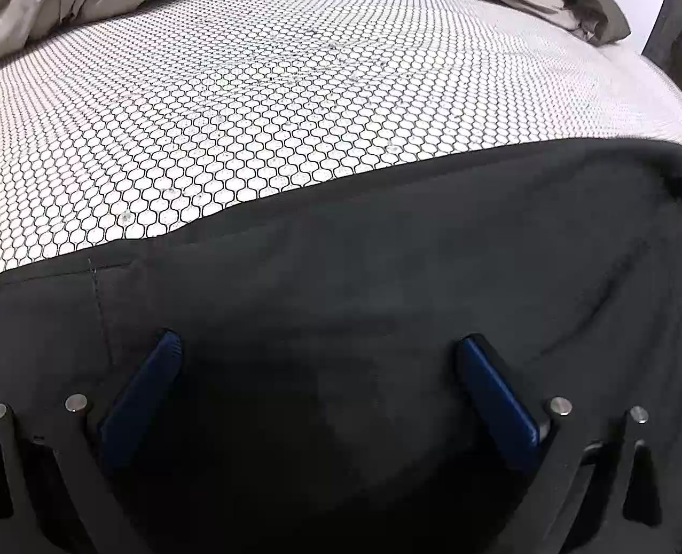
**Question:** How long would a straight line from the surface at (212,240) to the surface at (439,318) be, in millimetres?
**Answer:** 109

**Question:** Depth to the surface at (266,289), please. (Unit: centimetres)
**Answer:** 13.9

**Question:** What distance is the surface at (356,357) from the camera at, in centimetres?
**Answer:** 13.3

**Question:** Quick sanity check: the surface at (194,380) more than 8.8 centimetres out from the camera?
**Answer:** yes

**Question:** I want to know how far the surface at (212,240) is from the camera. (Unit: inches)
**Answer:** 5.6

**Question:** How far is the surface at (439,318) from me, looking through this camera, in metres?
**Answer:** 0.144

